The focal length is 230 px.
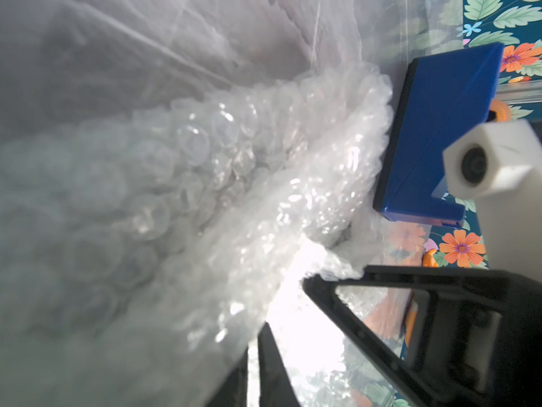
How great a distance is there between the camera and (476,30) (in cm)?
46.6

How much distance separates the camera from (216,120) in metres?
0.081

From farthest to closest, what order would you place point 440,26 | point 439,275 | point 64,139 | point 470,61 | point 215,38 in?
point 440,26
point 470,61
point 439,275
point 215,38
point 64,139

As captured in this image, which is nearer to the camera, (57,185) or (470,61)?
(57,185)

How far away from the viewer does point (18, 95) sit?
47 mm

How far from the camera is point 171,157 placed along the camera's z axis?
7.2cm

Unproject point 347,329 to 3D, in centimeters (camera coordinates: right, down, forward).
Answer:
(3.7, 5.7, 11.2)

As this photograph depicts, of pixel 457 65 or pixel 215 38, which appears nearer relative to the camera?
pixel 215 38

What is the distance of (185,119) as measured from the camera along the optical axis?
0.241 ft

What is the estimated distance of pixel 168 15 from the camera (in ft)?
0.215

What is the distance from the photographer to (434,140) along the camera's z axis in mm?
213

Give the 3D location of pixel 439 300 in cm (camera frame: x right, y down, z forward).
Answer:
(7.2, 3.9, 10.2)

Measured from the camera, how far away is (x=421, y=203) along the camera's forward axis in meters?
0.212

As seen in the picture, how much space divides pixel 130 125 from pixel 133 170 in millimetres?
12

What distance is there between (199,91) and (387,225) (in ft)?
0.899

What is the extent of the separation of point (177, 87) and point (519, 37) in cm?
69.7

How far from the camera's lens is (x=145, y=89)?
64 mm

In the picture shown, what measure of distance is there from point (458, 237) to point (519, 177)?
2.231 feet

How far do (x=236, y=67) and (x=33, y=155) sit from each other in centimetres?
6.6

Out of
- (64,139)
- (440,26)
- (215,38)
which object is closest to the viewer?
(64,139)

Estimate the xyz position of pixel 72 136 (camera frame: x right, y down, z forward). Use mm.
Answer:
(-49, -16, 54)

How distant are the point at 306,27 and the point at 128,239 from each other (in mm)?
117

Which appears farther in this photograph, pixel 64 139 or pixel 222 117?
pixel 222 117
